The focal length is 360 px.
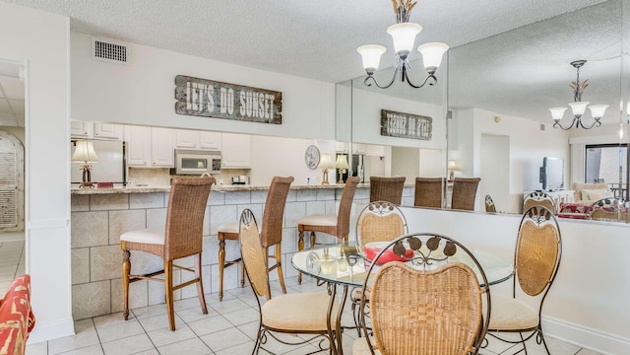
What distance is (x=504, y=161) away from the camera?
10.3ft

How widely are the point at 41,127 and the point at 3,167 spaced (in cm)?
681

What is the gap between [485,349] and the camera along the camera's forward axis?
2.40 metres

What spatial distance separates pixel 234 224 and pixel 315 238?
112 cm

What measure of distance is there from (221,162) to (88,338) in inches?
159

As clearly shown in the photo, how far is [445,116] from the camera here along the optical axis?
135 inches

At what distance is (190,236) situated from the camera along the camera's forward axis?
2768 millimetres

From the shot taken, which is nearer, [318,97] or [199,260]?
[199,260]

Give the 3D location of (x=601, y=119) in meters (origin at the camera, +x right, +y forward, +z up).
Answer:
(1.93, 2.44, 0.39)

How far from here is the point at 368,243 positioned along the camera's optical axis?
8.60ft

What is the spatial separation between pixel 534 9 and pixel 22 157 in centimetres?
934

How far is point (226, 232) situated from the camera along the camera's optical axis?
3223 mm

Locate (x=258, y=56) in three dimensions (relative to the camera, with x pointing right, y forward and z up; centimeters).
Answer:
(-58, 372, 123)

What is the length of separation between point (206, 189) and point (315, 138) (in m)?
2.14

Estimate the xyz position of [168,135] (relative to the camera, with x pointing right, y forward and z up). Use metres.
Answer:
(-2.34, 5.82, 0.67)

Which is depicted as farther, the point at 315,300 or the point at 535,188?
the point at 535,188

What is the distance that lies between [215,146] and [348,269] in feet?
16.1

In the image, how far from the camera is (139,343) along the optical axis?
2436 millimetres

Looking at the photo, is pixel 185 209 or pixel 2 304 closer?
pixel 2 304

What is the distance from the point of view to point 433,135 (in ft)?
11.7

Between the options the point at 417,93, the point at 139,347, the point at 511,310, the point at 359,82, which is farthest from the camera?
the point at 359,82

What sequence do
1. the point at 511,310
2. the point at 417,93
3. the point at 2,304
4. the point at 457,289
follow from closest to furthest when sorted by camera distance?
the point at 2,304 < the point at 457,289 < the point at 511,310 < the point at 417,93

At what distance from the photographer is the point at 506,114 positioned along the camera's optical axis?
3.07 metres
